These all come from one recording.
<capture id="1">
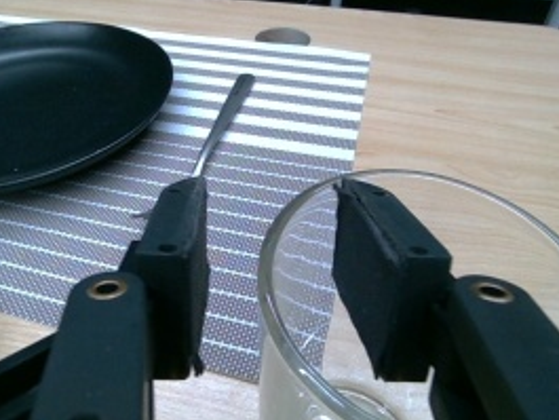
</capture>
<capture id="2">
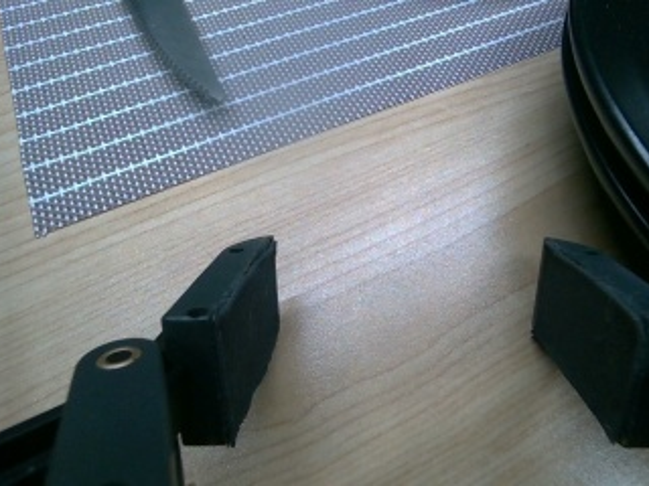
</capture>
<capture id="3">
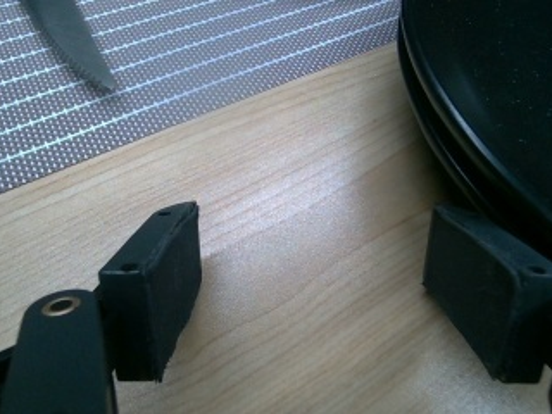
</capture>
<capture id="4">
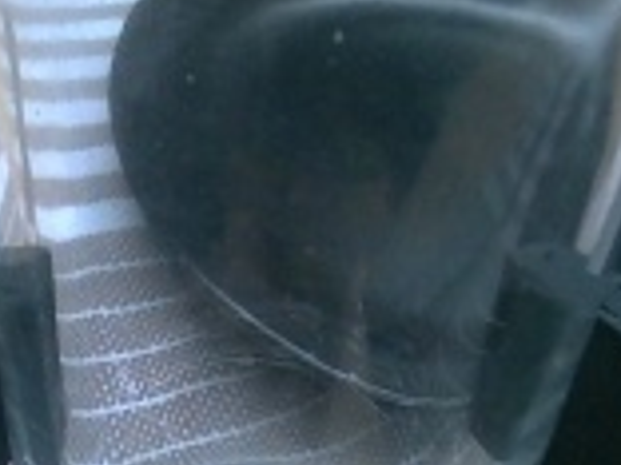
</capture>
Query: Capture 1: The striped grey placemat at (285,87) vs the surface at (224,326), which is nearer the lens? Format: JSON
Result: {"estimate": "surface at (224,326)"}
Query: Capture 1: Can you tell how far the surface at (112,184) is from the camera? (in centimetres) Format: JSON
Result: {"estimate_cm": 26.2}
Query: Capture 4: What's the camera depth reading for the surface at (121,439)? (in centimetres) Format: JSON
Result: {"estimate_cm": 7.1}
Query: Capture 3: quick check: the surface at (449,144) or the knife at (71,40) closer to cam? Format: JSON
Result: {"estimate": "surface at (449,144)"}
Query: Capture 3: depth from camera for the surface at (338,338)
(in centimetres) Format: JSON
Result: {"estimate_cm": 9.9}
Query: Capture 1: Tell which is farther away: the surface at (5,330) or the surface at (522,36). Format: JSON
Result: {"estimate": "surface at (522,36)"}
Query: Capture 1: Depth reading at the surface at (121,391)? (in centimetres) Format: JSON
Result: {"estimate_cm": 5.0}
